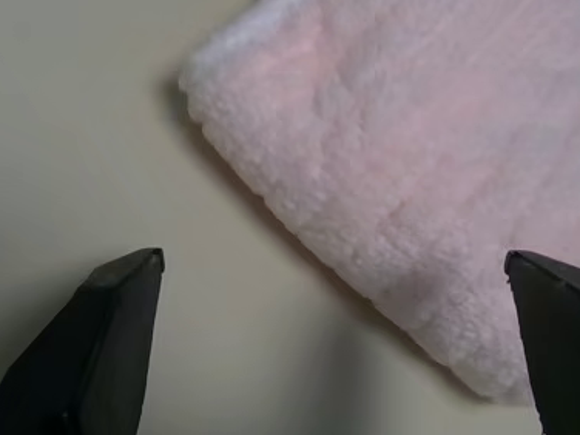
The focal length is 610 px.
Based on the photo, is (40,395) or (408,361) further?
(408,361)

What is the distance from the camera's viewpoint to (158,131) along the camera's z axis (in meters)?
0.174

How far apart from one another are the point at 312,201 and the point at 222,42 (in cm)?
5.1

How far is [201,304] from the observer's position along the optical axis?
0.514 feet

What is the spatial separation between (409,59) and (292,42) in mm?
34

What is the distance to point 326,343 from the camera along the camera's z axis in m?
0.167

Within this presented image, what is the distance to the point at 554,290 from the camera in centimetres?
10.9

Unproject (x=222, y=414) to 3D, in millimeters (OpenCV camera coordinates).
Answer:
(-16, 47, 147)

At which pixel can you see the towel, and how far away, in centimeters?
[461, 162], 17.2 centimeters

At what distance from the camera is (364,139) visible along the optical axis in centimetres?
16.3

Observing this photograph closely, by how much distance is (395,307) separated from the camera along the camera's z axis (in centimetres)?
16.8

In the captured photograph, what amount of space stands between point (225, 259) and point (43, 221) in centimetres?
4.7

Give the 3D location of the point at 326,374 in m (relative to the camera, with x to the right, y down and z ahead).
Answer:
(0.009, 0.042, 0.163)

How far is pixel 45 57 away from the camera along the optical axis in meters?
0.169

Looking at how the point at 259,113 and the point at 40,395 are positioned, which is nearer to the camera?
the point at 40,395

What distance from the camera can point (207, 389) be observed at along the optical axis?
14.8 cm

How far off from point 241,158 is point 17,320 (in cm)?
6.8
